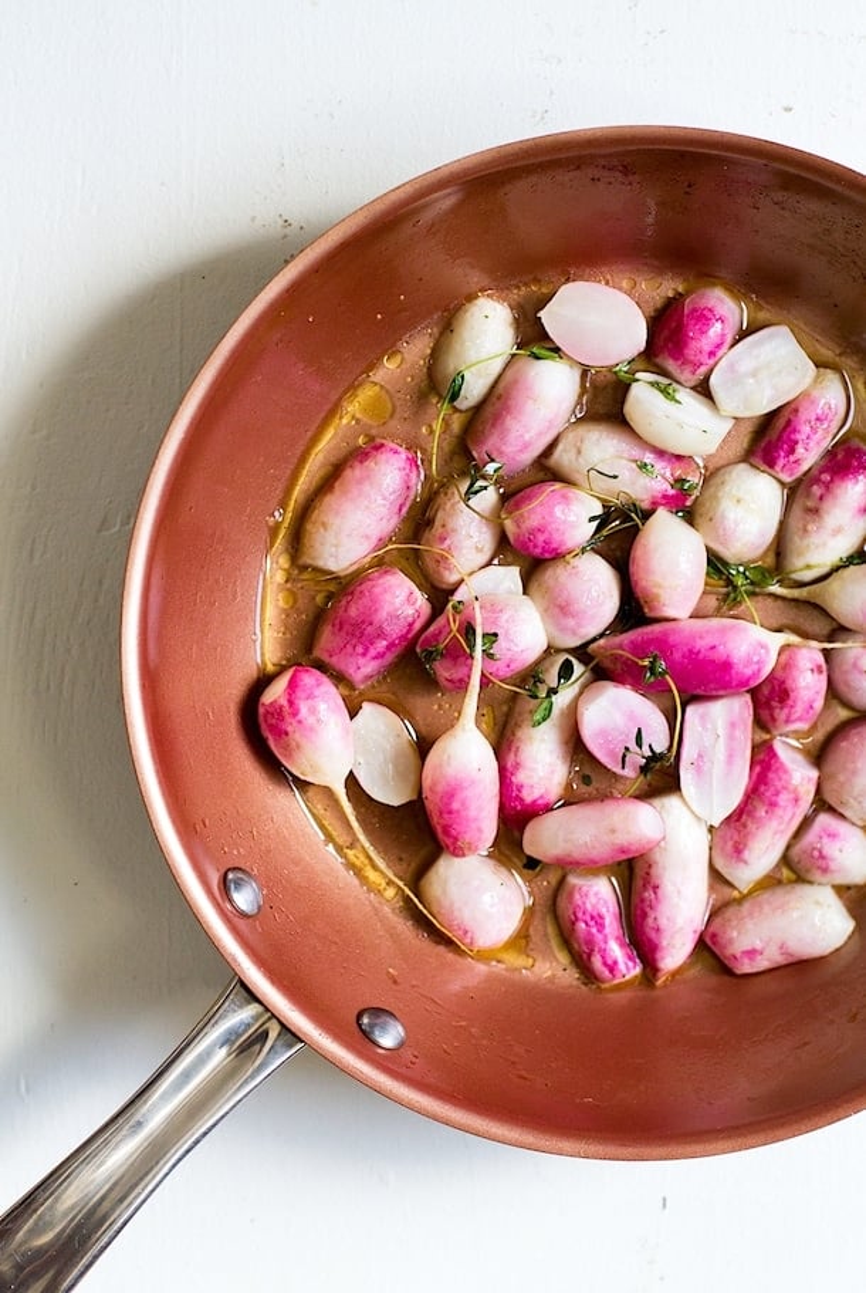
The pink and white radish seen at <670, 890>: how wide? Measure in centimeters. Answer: 2.0cm
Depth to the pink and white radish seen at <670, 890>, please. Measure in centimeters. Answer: 50.8cm
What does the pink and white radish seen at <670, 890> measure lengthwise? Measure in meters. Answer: 0.048m
